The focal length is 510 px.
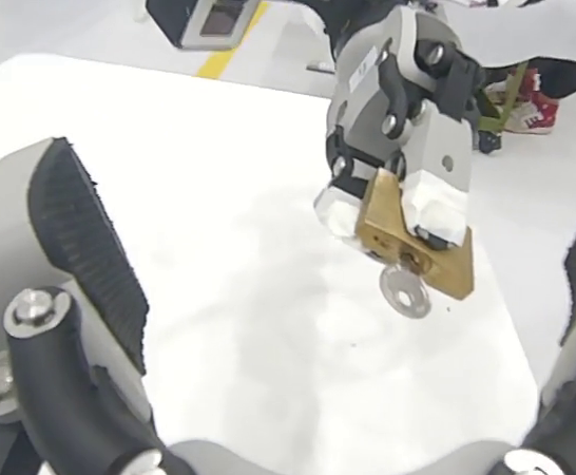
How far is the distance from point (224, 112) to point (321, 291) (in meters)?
0.32

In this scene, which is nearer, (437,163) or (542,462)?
(542,462)

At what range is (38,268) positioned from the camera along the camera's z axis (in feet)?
0.28

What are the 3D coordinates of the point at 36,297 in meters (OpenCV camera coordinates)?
(-0.038, 0.009, 0.084)

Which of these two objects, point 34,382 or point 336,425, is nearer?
point 34,382

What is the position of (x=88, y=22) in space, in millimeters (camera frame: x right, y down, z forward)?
(-1004, -1066, 2507)

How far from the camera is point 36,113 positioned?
1.883 ft

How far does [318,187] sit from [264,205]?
0.07m

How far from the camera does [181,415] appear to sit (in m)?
0.33

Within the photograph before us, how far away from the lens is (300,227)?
0.48 m

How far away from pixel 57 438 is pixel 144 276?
13.90 inches

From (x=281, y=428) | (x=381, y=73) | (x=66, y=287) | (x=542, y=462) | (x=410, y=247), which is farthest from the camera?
(x=281, y=428)

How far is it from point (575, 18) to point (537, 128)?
205.2cm

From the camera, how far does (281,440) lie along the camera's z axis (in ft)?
1.07

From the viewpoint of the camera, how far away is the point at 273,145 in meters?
0.59

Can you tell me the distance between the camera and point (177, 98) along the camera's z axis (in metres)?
0.65

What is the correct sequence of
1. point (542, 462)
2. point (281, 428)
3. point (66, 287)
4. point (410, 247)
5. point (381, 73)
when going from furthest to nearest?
point (281, 428) → point (381, 73) → point (410, 247) → point (66, 287) → point (542, 462)

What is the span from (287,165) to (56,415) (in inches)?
19.80

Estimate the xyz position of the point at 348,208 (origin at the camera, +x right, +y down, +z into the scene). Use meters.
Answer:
(0.021, -0.010, 0.179)

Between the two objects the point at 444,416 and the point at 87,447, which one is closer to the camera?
the point at 87,447

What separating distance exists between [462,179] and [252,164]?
406 mm

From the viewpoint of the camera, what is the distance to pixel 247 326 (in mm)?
390

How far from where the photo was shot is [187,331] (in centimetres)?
38.0
